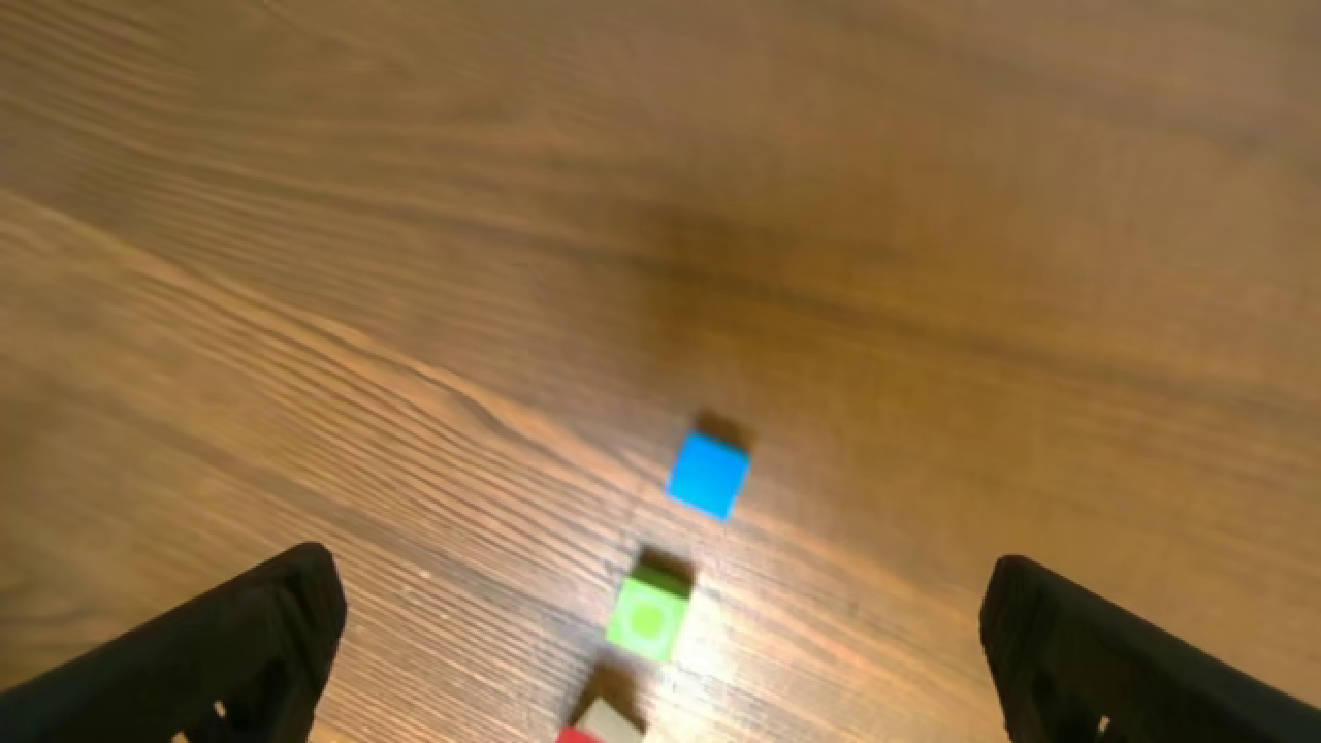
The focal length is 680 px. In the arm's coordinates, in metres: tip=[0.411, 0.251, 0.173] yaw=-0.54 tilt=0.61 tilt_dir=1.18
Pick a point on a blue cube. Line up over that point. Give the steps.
Blue cube: pixel (709, 473)
Going straight down, the gripper lands at: (704, 502)
Gap right in the picture ≈ 0.002 m
Gap up in the picture ≈ 0.010 m
Picture right, in the arm's axes = (cos(yaw), sin(yaw)) = (cos(-0.54), sin(-0.54)) = (0.858, -0.514)
Picture up, in the arm's axes = (-sin(yaw), cos(yaw)) = (0.514, 0.858)
Move = gap right × picture right + gap up × picture up = 0.002 × (0.858, -0.514) + 0.010 × (0.514, 0.858) = (0.007, 0.008) m
Goal = tip + move = (0.411, 0.251) + (0.007, 0.008) = (0.418, 0.259) m
Length of the move = √(0.007² + 0.008²) = 0.011 m
Lined up before moving (within 0.02 m)? 0.011 < 0.02, so yes
